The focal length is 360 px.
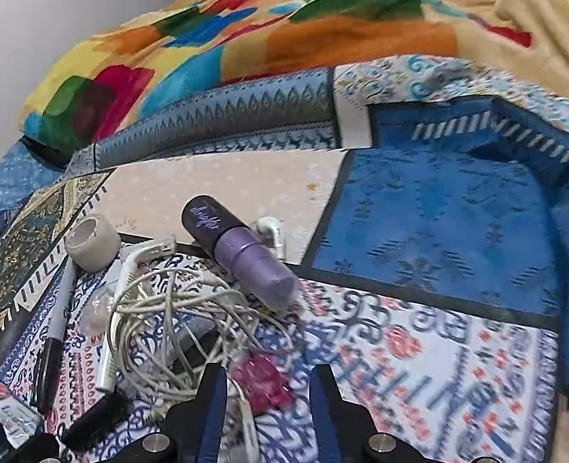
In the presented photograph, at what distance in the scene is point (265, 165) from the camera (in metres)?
0.240

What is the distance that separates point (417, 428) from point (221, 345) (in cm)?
9.2

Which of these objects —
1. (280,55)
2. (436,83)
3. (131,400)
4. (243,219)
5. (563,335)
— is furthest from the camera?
(280,55)

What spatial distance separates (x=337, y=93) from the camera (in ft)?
0.921

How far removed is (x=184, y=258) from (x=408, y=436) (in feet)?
0.498

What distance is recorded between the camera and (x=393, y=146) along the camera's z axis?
0.888 ft

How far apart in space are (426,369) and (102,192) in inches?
11.17

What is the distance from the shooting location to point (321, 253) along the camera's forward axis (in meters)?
0.179

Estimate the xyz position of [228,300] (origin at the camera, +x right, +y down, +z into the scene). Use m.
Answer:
(-0.025, 0.031, 0.158)

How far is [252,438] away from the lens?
0.120 metres

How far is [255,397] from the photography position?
13.1 cm

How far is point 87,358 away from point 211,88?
0.282 m

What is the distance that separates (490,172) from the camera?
0.190m

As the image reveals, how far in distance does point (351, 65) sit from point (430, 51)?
70 millimetres

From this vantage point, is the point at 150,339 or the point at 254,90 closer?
the point at 150,339

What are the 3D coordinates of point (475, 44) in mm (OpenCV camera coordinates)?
(166, -170, 247)

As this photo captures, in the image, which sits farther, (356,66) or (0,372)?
(356,66)

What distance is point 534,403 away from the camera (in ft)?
0.337

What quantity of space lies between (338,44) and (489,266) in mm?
243

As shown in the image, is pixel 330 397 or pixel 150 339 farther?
pixel 150 339

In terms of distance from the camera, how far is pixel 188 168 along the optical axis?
264mm

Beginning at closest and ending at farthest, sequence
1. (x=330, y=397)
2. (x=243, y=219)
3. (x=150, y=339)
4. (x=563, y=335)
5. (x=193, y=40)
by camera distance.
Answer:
(x=330, y=397) → (x=563, y=335) → (x=150, y=339) → (x=243, y=219) → (x=193, y=40)

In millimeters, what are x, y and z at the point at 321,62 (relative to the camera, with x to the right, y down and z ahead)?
(35, -156, 299)
